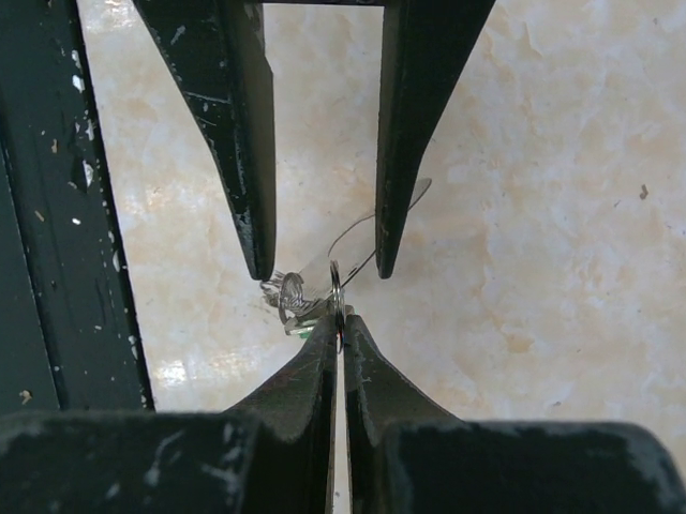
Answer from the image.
> is point (532, 212) closer than 0.2m to the camera
no
> Along the viewing direction, how far away is point (35, 326)? No need to be exact.
Measured from the camera, point (35, 326) is 0.34m away.
> Estimate depth: point (70, 40). No need to be exact.
Point (70, 40) is at a depth of 0.32m.
> Can you tell how far point (604, 199) is from the camera? No need to be exact.
Point (604, 199) lies at roughly 0.33m from the camera.
> What's the z-distance of point (209, 382) from the camera? No need to be exact.
Point (209, 382) has a depth from the camera of 0.35m.
> How far away from the viewer does point (343, 56) sit? No need to be exact.
From the viewpoint of this photo, point (343, 56) is 0.32m away.
